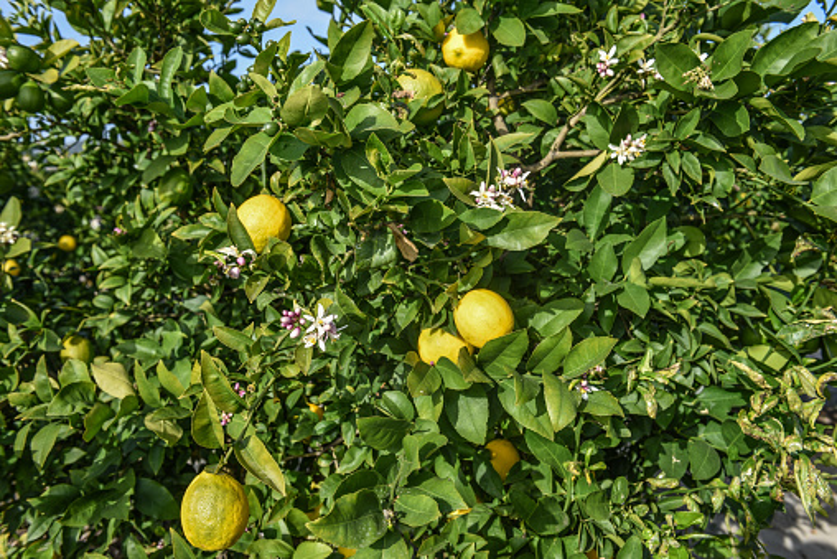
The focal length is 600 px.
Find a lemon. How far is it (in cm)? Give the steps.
Location: (215, 512)
Edges: (210, 549), (218, 474)
Size in the image = √((218 - 210)² + (549 - 474)²) = 75 px
Physical size ≈ 8.1 cm
Depth = focal length · physical size / size in the image = 600 · 8.1 / 75 = 64.8 cm
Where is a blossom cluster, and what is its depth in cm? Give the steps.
Location: (501, 190)
Edges: (476, 203), (528, 175)
Size in the image = √((528 - 476)² + (203 - 175)²) = 59 px
Physical size ≈ 6.5 cm
Depth = focal length · physical size / size in the image = 600 · 6.5 / 59 = 66.1 cm
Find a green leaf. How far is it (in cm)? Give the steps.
Location: (351, 521)
Edges: (313, 533), (383, 512)
Size in the image = √((383 - 313)² + (533 - 512)²) = 73 px
Physical size ≈ 7.0 cm
Depth = focal length · physical size / size in the image = 600 · 7.0 / 73 = 57.5 cm
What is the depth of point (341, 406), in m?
0.776
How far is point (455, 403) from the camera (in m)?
0.660
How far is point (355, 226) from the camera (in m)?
0.668
